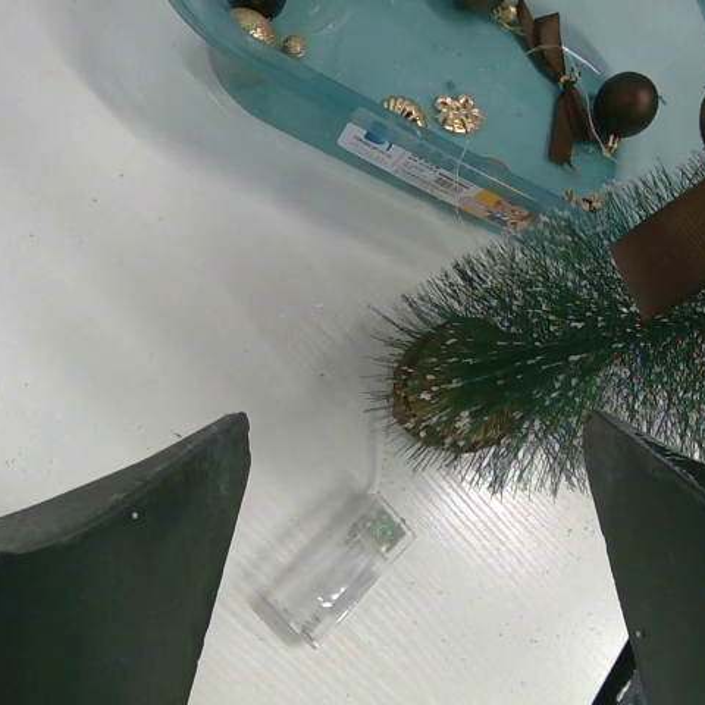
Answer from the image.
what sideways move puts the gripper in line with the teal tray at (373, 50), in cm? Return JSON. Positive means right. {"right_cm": -3.0}
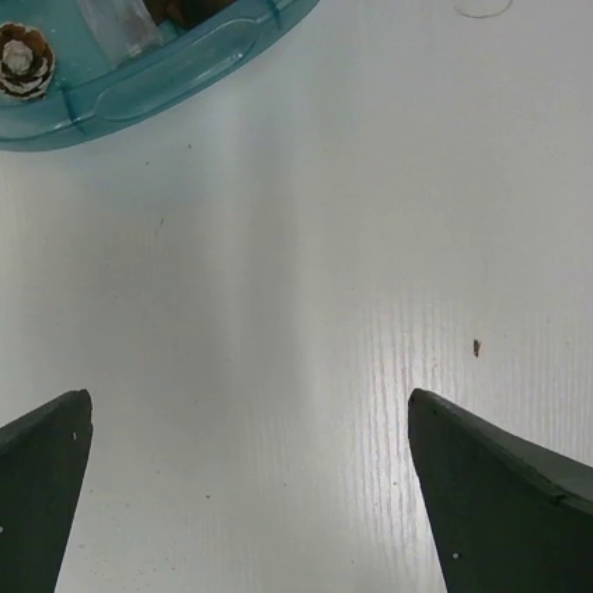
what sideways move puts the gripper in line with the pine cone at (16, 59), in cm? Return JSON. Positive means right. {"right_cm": -12.8}
